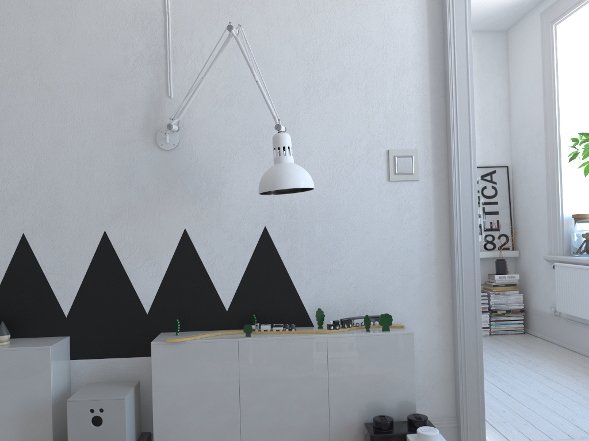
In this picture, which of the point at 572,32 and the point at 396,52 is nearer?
the point at 396,52

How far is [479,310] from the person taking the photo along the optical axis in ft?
6.73

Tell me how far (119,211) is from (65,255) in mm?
271

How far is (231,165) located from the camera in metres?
2.05

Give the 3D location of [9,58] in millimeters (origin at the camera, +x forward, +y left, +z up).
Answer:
(2011, 1124, 657)

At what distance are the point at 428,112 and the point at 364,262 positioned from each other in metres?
0.67

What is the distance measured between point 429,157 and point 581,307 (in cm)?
252

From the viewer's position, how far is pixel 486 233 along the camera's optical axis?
16.2 ft

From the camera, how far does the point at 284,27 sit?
2.07 meters

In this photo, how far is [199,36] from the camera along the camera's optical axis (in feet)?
6.73

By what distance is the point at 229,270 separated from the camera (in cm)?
205

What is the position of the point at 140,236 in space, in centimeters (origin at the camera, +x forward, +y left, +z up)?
(203, 61, -5)

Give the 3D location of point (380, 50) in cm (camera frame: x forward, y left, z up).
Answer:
(209, -35, 71)

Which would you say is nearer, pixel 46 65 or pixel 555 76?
pixel 46 65

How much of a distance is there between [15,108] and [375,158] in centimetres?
144

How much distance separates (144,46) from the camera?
204 cm

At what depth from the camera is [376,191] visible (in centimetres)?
208

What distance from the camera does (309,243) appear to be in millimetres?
2064

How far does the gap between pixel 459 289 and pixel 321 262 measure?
563 mm

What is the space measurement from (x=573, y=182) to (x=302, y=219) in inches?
123

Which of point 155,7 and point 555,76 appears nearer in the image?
point 155,7
